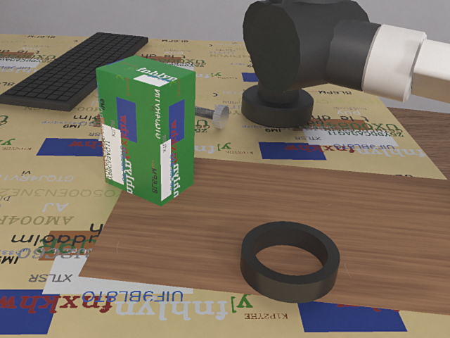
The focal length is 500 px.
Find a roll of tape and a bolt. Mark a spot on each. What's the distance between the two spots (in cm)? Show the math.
Roll of tape: at (287, 284), depth ≈ 46.9 cm
Bolt: at (216, 115), depth ≈ 78.7 cm
Offset in the image plane ≈ 20.5 cm
Depth offset = 78.7 - 46.9 = 31.8 cm
Straight-line distance = √(offset in the image plane² + depth offset²) = √(20.5² + 31.8²) = 37.8 cm
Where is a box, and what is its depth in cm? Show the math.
Position in the image: (148, 127)
Opposite edges: (145, 58), (145, 198)
Size in the image = 198 - 58 = 140 px
Physical size ≈ 17.1 cm
Distance from the camera = focal length × physical size / size in the image = 500 × 17.1 / 140 = 61.1 cm
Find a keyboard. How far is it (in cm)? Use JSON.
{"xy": [72, 73], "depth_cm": 95.1}
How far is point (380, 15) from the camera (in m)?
2.763
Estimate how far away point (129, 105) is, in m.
0.569
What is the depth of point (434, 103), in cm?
295.2
